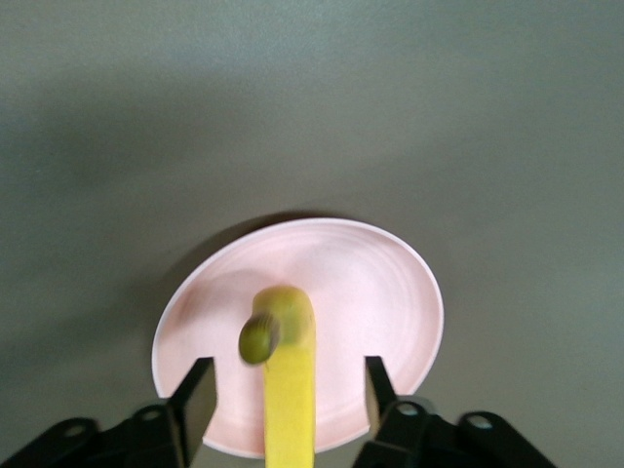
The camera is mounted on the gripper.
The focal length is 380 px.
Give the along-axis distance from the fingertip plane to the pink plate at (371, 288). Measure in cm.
approximately 9.4 centimeters
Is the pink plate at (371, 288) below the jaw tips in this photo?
no
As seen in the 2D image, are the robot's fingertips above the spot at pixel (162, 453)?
yes
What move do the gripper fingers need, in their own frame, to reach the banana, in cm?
left: 0.6 centimeters, up: 1.2 centimeters, forward: 1.2 centimeters
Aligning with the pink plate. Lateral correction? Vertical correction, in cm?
right: 5.1 centimeters, up: 1.3 centimeters
